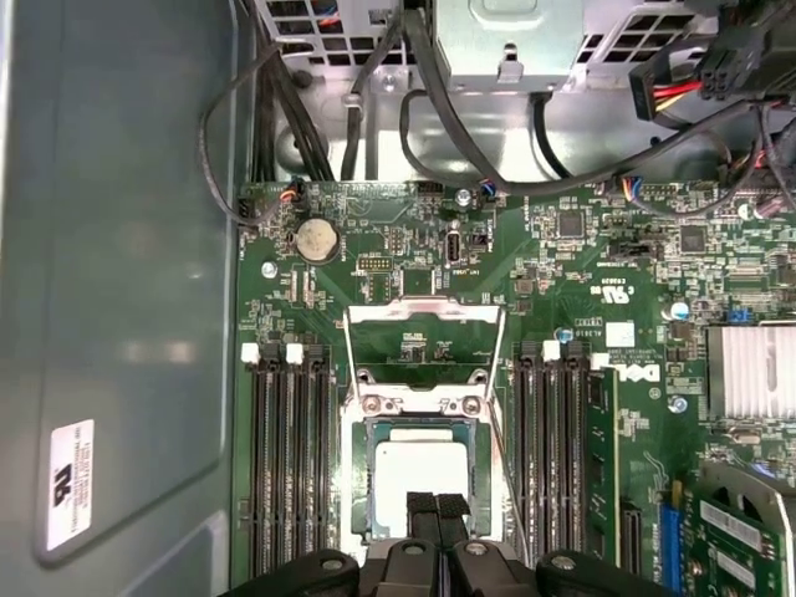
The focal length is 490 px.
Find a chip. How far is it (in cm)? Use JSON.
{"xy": [570, 220], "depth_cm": 23.8}
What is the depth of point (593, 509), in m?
0.217
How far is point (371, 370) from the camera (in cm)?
23.6
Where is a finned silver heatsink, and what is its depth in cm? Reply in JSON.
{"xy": [750, 360], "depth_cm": 21.9}
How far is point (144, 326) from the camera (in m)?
0.164
